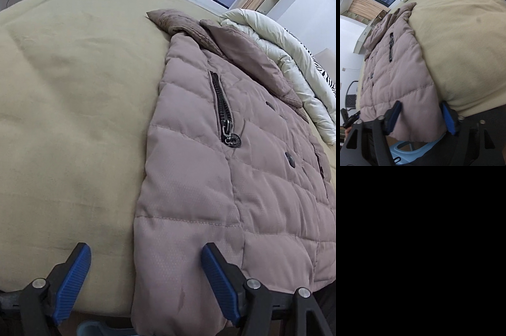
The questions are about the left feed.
Query: What distance separates the mauve quilted puffer coat seen at (237, 172) from the camera?
Options: 17 centimetres | 35 centimetres
Result: 17 centimetres
Query: In this picture, how far from the camera is the beige bed seen at (26, 127)?
Options: 11 centimetres | 22 centimetres | 43 centimetres | 5 centimetres
Result: 11 centimetres
Query: Can you tell me whether the point at (104, 202) or the point at (245, 68) is closer to the camera?
Options: the point at (245, 68) | the point at (104, 202)
Result: the point at (104, 202)
Query: Depth of the point at (86, 288) from the viewer?
Options: 39 centimetres | 4 centimetres | 9 centimetres | 19 centimetres
Result: 9 centimetres
Query: How much farther off is the point at (220, 120) than the point at (229, 166)? Give it in cm. A rough figure will do.
Result: 3 centimetres.
Query: Let me know the depth of the point at (237, 141).
Options: 19 centimetres | 13 centimetres
Result: 19 centimetres
